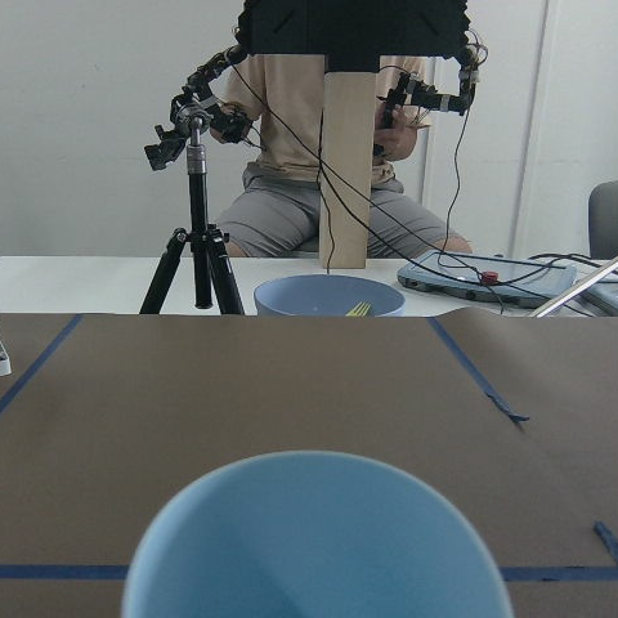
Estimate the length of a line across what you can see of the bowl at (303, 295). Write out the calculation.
Actual size ≈ 19.6 cm
Edge pixels: (254, 295), (402, 295)
Size in pixels = 402 - 254 = 148 px
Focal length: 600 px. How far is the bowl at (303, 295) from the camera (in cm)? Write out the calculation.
Distance = focal length × actual size / size in pixels = 600 × 19.6 / 148 = 79.5 cm
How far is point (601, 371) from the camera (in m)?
0.544
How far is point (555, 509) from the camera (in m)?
0.359
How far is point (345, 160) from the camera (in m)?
1.202
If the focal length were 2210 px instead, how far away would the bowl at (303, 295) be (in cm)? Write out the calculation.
Distance = focal length × actual size / size in pixels = 2210 × 19.6 / 148 = 292.7 cm
